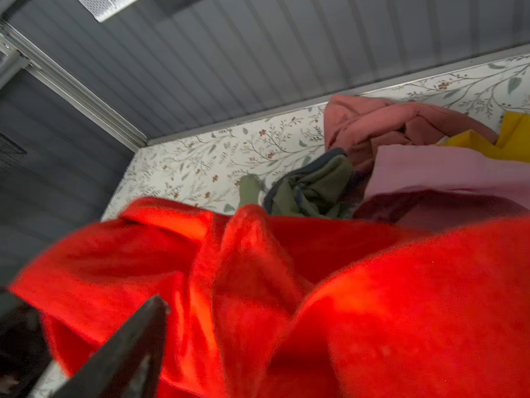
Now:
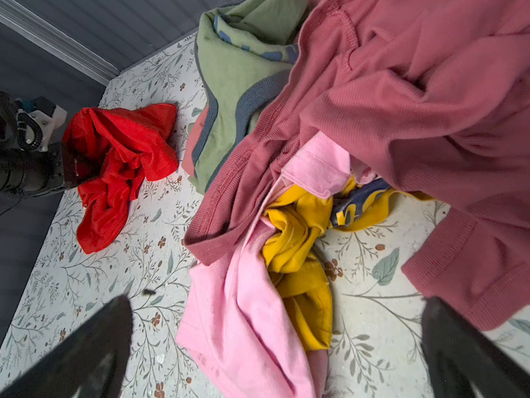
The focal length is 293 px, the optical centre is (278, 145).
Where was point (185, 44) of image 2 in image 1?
[219, 136]
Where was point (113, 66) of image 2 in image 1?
[144, 135]
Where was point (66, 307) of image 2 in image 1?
hidden
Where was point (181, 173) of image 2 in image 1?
hidden
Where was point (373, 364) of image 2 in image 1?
out of view
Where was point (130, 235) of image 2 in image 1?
hidden
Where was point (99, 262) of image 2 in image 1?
hidden
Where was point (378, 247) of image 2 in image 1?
hidden
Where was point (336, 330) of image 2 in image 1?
out of view
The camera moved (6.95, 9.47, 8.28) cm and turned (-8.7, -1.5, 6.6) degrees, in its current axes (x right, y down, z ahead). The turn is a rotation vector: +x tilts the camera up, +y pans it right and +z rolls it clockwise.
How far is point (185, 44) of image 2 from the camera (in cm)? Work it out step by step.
Same point in image 1: (219, 136)
Lens distortion: small, but non-square pixels can throw off triangulation
Depth ~ 65.9 cm
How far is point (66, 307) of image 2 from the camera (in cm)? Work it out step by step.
Same point in image 1: hidden, so can't triangulate
Depth ~ 51.9 cm
